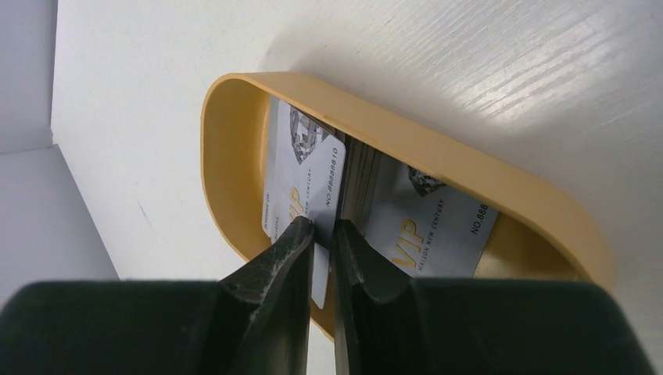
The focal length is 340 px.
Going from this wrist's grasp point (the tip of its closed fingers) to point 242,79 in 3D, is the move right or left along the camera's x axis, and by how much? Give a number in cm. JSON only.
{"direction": "left", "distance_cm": 3.5}

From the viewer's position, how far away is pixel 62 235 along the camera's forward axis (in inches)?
24.75

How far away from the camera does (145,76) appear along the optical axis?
0.998 feet

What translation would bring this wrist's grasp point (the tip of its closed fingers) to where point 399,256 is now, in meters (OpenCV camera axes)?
(0.038, 0.017, 0.017)

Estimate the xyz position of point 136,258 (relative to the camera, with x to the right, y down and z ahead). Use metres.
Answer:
(-0.274, 0.103, 0.477)

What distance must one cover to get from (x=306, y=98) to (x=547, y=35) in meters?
0.09

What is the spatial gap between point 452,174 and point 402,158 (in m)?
0.02

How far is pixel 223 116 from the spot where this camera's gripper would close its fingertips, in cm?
8.5

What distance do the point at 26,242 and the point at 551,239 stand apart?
787 millimetres

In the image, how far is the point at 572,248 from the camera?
0.286 ft

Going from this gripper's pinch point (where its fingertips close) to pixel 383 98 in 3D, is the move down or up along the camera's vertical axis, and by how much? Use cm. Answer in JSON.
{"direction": "up", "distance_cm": 5.8}

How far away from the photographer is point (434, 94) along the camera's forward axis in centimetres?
13.9

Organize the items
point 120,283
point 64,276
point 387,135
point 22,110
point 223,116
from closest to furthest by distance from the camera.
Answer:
point 120,283 < point 387,135 < point 223,116 < point 22,110 < point 64,276

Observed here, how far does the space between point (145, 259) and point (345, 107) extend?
427 mm

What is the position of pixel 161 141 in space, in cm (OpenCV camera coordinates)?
(-15.9, -4.3, 31.9)

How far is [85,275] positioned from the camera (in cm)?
62.4

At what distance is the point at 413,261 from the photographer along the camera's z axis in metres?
0.16

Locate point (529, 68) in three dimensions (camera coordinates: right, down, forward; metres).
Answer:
(0.069, -0.040, 0.115)

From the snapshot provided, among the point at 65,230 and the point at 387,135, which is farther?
the point at 65,230

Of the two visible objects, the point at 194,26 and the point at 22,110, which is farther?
the point at 22,110

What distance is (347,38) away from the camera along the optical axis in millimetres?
158

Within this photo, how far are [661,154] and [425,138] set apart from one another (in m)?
0.07

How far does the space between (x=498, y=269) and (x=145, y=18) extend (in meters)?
0.32

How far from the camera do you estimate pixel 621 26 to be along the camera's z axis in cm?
9.8

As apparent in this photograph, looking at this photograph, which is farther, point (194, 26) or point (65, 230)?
point (65, 230)

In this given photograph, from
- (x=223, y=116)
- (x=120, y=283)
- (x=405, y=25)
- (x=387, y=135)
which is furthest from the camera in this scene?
(x=223, y=116)

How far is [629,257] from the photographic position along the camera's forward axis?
11.1 cm
